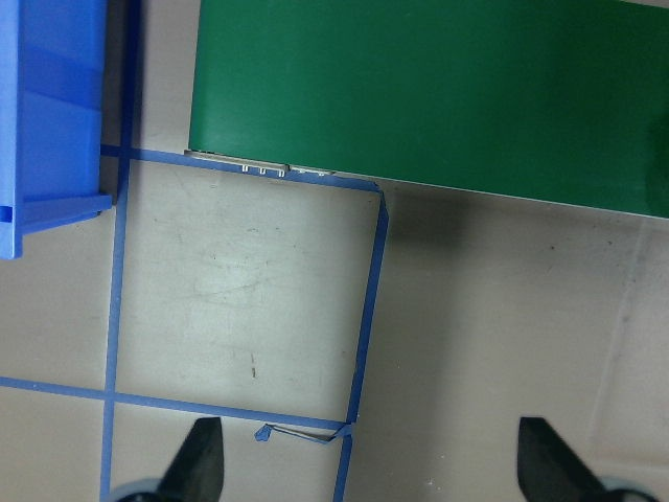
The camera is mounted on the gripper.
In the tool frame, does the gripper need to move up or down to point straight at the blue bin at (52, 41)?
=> up
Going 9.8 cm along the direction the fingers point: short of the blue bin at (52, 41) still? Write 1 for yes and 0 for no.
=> 1
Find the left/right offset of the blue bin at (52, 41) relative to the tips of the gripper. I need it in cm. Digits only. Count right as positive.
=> -21.4
